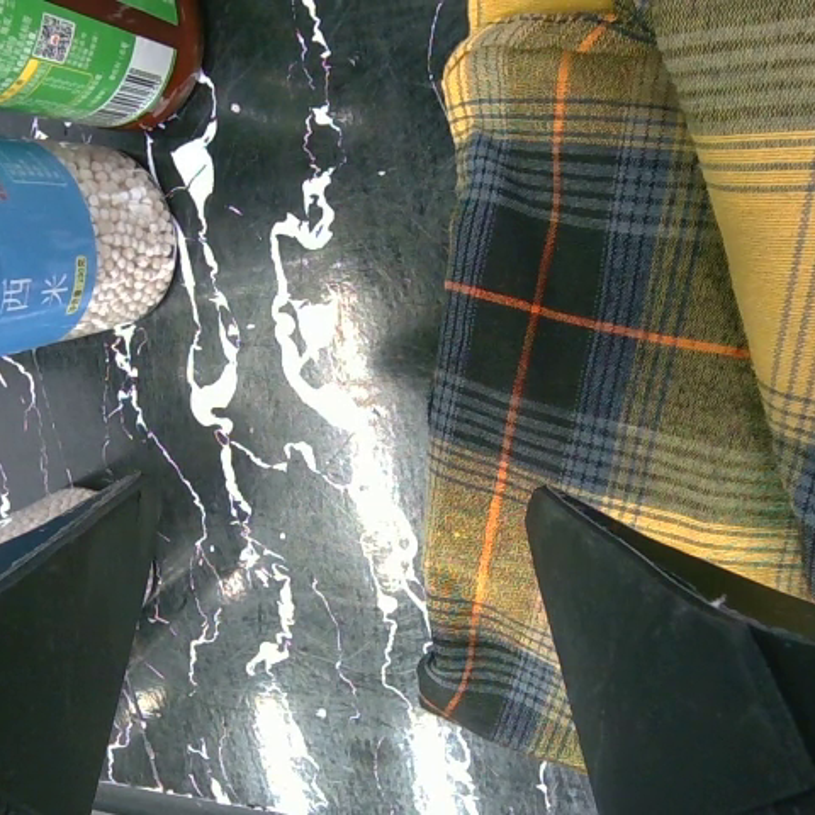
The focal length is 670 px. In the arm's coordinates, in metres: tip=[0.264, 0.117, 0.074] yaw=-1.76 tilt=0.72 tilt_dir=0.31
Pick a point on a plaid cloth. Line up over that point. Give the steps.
Plaid cloth: pixel (659, 352)
Spot straight below the gripper: (416, 429)
Offset right in the image ≈ 0.064 m
Offset up in the image ≈ 0.033 m
Image right, in the arm's axes = (cos(yaw), sin(yaw)) = (cos(-1.76), sin(-1.76)) = (-0.188, -0.982)
Image up, in the arm's axes = (-sin(yaw), cos(yaw)) = (0.982, -0.188)
Move = offset right × image right + offset up × image up = 0.064 × (-0.188, -0.982) + 0.033 × (0.982, -0.188) = (0.020, -0.069) m
Goal = tip + move = (0.264, 0.117) + (0.020, -0.069) = (0.284, 0.048) m
Distance to move = √(0.020² + (-0.069)²) = 0.072 m
Lined up before the move (within 0.02 m)? 0.072 ≥ 0.02, so no
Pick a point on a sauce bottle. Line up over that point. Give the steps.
Sauce bottle: pixel (107, 63)
Spot straight below the gripper: (416, 429)
Offset right in the image ≈ -0.067 m
Offset up in the image ≈ 0.099 m
Image right, in the arm's axes = (cos(yaw), sin(yaw)) = (cos(-1.76), sin(-1.76)) = (-0.188, -0.982)
Image up, in the arm's axes = (-sin(yaw), cos(yaw)) = (0.982, -0.188)
Move = offset right × image right + offset up × image up = -0.067 × (-0.188, -0.982) + 0.099 × (0.982, -0.188) = (0.110, 0.047) m
Goal = tip + move = (0.264, 0.117) + (0.110, 0.047) = (0.374, 0.164) m
Distance to move = √(0.110² + 0.047²) = 0.120 m
Lined up before the move (within 0.02 m)? 0.120 ≥ 0.02, so no
